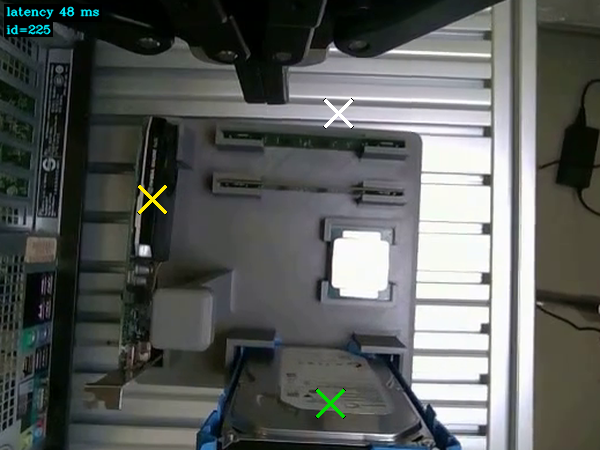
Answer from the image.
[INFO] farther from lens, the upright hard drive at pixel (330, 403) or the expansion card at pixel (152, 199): the expansion card
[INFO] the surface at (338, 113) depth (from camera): 0.364 meters
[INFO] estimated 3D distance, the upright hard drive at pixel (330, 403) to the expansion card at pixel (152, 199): 0.158 meters
